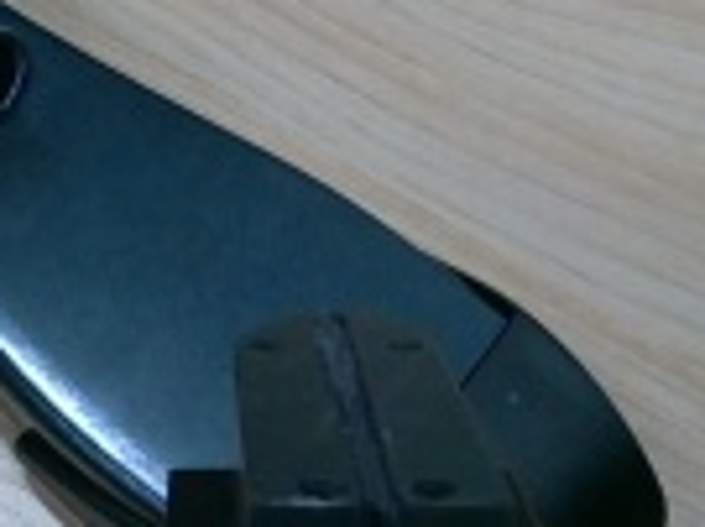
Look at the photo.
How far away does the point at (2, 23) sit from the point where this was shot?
161 mm
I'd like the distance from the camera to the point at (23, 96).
155 mm
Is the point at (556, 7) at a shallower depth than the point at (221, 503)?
No
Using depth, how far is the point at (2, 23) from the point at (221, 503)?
103 mm
